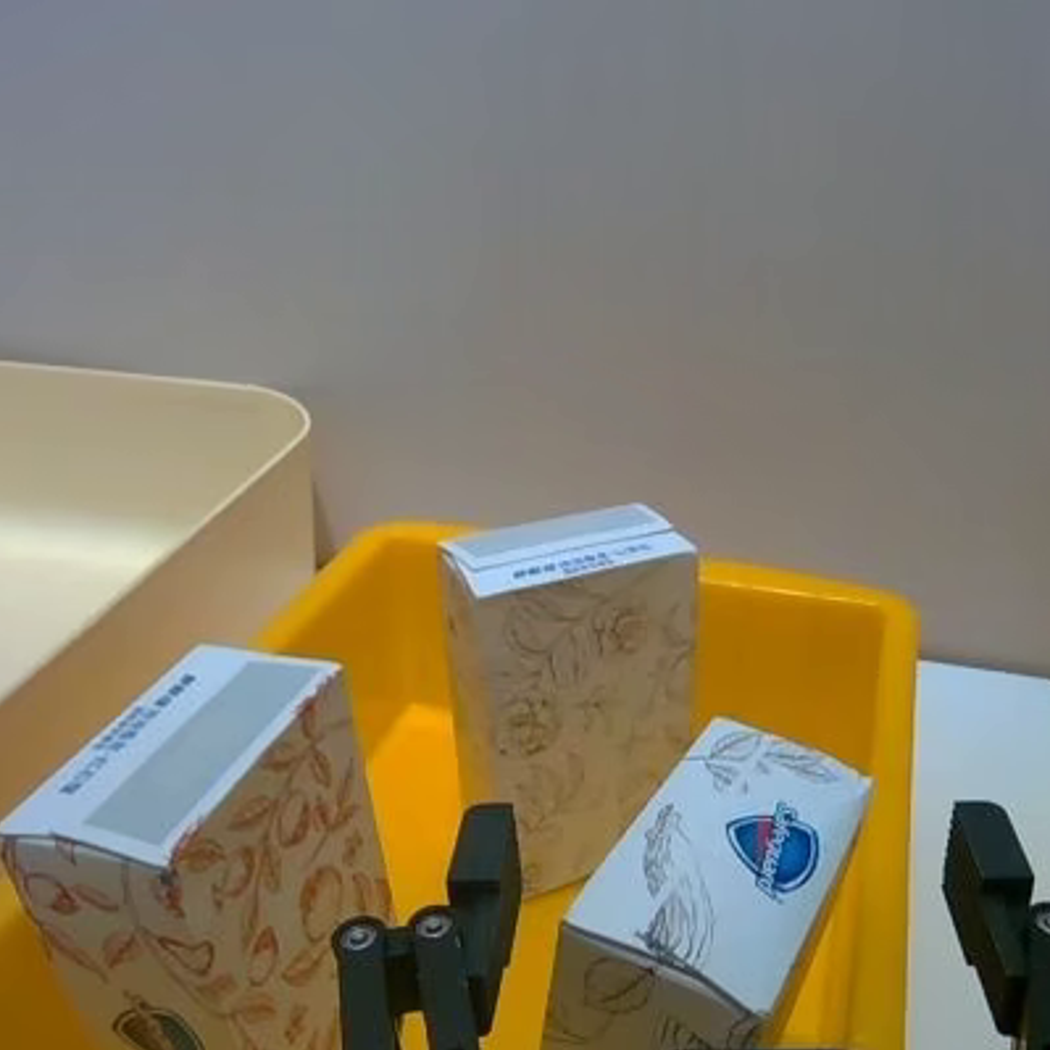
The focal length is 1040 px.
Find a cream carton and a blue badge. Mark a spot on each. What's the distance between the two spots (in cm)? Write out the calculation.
Cream carton: at (190, 856), depth ≈ 17.3 cm
Blue badge: at (777, 843), depth ≈ 17.5 cm
Offset in the image plane ≈ 9.9 cm
Depth offset = 17.5 − 17.3 = 0.2 cm
Straight-line distance = √(offset in the image plane² + depth offset²) = √(9.9² + 0.2²) = 9.9 cm
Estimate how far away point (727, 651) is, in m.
0.329
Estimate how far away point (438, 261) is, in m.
0.380
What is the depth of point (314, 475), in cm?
44.1
